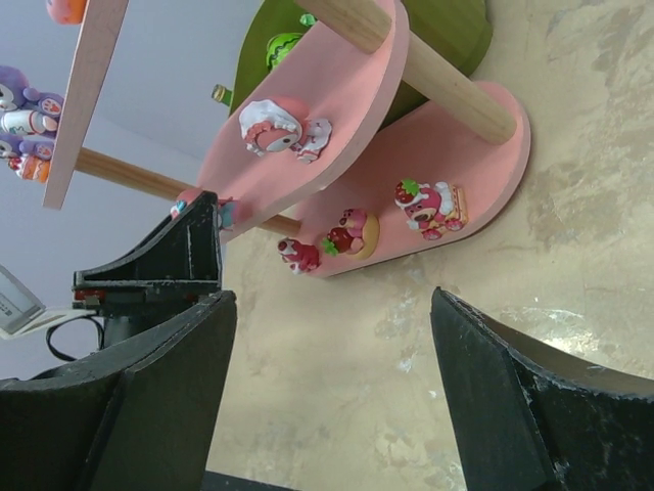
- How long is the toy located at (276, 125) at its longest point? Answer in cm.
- Around 6.6 cm.
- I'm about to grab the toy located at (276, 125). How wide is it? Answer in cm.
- Around 3.6 cm.
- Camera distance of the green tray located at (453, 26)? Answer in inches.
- Around 16.4 in.
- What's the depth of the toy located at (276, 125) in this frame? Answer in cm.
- Around 26.9 cm.
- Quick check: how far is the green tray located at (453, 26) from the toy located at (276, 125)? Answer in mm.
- Around 267 mm.
